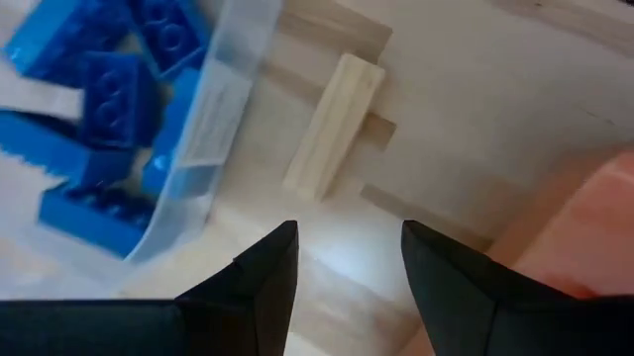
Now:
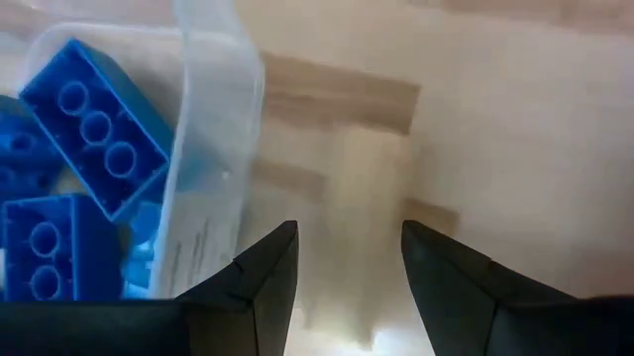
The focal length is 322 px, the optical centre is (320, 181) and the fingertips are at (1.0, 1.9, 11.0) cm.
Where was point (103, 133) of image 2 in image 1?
[160, 16]
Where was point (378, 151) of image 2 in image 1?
[356, 73]
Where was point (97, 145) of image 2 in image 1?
[155, 23]
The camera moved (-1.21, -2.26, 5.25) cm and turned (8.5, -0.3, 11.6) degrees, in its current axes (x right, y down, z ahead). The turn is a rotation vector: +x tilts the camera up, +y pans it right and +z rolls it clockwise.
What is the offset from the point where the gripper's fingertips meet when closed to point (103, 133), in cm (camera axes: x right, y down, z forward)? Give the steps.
In image 1: (160, 16)
Lens distortion: small
Without the rotation = (160, 16) rotated by (-8.5, 0.3, -11.6) degrees = (147, 105)
Parallax in x = 147 - 103 = 44 px
Pixels from centre = 147 - 320 = -173 px
Depth = (focal length · move right - pixels from centre · move ahead) / parallax = (322 · (-1.21) - (-173) · 5.25) / 44 = (-389.62 - (-908.25)) / 44 = 518.63 / 44 = 11.8 cm
Right of the camera = (x - centre x) · depth / focal length = (103 - 320) · 11.8 / 322 = -8.0 cm
Down from the camera = (y - centre y) · depth / focal length = (133 - 181) · 11.8 / 322 = -1.8 cm
Offset = (right, down, depth) - fingertips = (-8.0, -1.8, 11.8) - (1.0, 1.9, 11.0) = (-9.0, -3.7, 0.8) cm
Would closing now pinch that exact spot? no
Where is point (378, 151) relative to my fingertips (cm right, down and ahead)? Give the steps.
In image 1: (356, 73)
Lens distortion: small
Without the rotation = (356, 73) rotated by (-8.5, 0.3, -11.6) degrees = (339, 119)
Parallax in x = 339 - 378 = -39 px
Pixels from centre = 339 - 320 = 19 px
Depth = (focal length · move right - pixels from centre · move ahead) / parallax = (322 · (-1.21) - 19 · 5.25) / (-39) = (-389.62 - 99.75) / (-39) = -489.37 / (-39) = 12.5 cm
Right of the camera = (x - centre x) · depth / focal length = (378 - 320) · 12.5 / 322 = 2.3 cm
Down from the camera = (y - centre y) · depth / focal length = (151 - 181) · 12.5 / 322 = -1.2 cm
Offset = (right, down, depth) - fingertips = (2.3, -1.2, 12.5) - (1.0, 1.9, 11.0) = (1.3, -3.1, 1.5) cm
Would closing now pinch that exact spot? no
